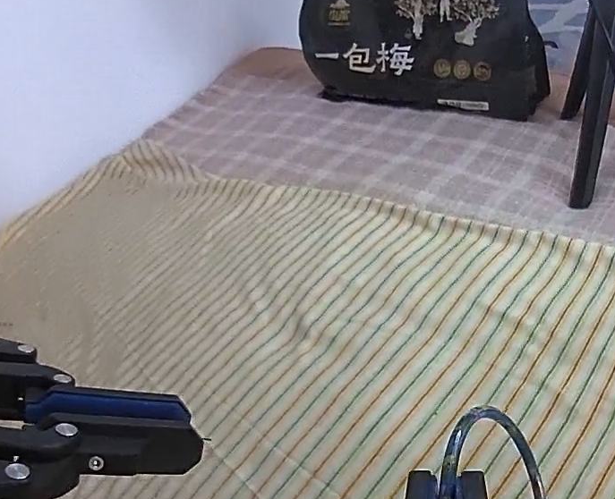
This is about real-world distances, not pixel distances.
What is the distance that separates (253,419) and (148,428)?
0.112 metres

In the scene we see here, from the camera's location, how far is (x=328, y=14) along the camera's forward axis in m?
0.511

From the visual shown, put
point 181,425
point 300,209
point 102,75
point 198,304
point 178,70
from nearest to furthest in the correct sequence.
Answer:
point 181,425
point 198,304
point 300,209
point 102,75
point 178,70

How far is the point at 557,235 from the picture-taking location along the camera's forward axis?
12.21 inches

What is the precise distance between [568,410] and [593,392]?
1.6 centimetres

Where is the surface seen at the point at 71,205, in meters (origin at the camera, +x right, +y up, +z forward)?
(-0.243, 0.052, 0.528)

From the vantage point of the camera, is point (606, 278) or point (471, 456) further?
point (606, 278)

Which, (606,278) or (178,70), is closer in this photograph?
(606,278)

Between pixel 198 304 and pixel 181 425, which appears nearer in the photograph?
pixel 181 425

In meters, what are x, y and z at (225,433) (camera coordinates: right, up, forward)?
(-0.045, -0.091, 0.269)

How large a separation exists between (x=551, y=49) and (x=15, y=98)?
23.27 inches

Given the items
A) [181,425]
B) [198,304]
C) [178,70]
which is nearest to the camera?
[181,425]

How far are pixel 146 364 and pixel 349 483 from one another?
157 mm

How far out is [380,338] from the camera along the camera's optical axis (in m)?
0.287

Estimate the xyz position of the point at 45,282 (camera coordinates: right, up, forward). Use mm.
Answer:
(-227, -18, 436)

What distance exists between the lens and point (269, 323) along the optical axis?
0.323 meters

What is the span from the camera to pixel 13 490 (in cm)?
11.5

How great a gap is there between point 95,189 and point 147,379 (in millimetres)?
294

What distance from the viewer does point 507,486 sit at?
7.92 inches

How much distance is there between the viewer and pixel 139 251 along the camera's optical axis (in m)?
0.423

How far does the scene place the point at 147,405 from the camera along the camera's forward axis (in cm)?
18.0

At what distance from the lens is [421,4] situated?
0.445 meters

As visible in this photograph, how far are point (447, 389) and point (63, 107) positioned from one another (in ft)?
1.650
